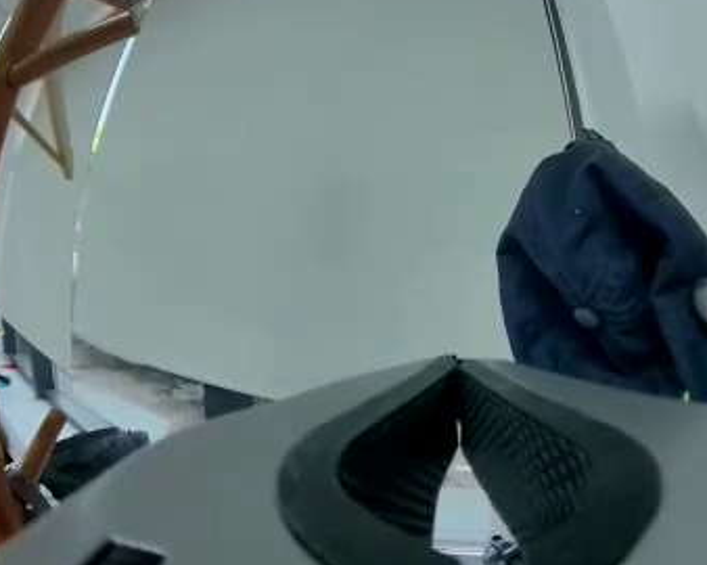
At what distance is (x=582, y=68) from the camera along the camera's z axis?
1.361ft

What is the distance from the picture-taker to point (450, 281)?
0.595 metres

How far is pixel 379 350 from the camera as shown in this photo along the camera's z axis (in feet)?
2.177

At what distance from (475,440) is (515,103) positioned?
0.659 m

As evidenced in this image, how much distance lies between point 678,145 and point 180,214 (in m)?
1.164

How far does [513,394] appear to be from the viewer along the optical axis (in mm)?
80

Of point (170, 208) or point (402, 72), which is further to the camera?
point (170, 208)

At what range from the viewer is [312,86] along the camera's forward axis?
73.5 cm

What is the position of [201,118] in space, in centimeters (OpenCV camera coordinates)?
(-50.5, -48.4, 91.5)

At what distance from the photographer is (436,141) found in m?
0.598

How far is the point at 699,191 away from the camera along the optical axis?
0.231 meters

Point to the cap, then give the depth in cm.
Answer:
[609,266], 12.2 cm

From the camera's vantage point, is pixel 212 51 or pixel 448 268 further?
pixel 212 51

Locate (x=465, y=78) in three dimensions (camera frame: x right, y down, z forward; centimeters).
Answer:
(22.9, -44.5, 56.4)

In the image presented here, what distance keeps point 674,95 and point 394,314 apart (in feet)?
2.029

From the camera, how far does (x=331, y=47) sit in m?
0.714

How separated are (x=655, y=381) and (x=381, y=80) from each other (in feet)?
2.501
